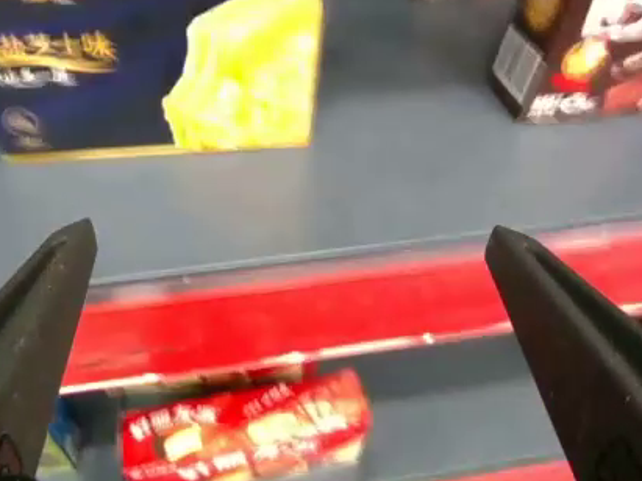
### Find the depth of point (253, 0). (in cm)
roughly 21.5 cm

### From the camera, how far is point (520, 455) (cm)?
roughly 61.1 cm

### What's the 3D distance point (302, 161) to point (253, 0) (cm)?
roughly 8.0 cm

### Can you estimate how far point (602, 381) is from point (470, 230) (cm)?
roughly 16.0 cm

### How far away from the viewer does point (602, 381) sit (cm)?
roughly 8.7 cm

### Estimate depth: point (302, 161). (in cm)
roughly 26.4 cm

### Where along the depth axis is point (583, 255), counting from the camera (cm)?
roughly 25.3 cm

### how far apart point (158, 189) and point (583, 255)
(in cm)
roughly 20.2 cm

